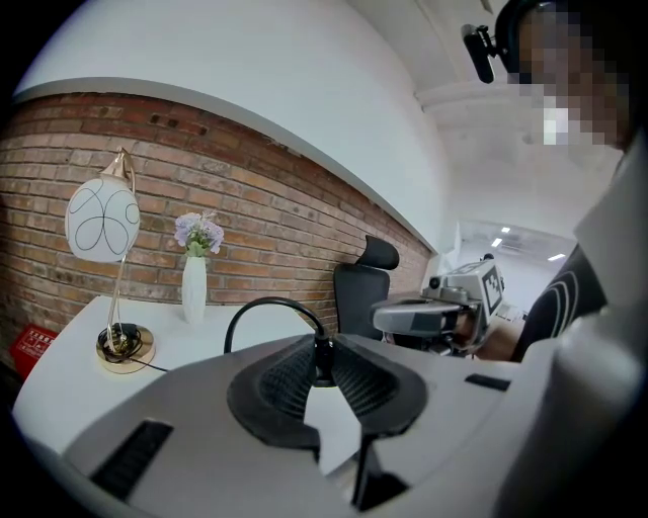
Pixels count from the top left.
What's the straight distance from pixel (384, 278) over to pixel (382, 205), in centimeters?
49.6 cm.

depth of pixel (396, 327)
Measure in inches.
5.7 in.

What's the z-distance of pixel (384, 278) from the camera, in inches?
39.8 in.

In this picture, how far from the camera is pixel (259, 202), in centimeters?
55.7 cm.

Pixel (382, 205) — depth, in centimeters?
95.2 cm.

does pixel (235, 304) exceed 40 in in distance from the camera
Nope.

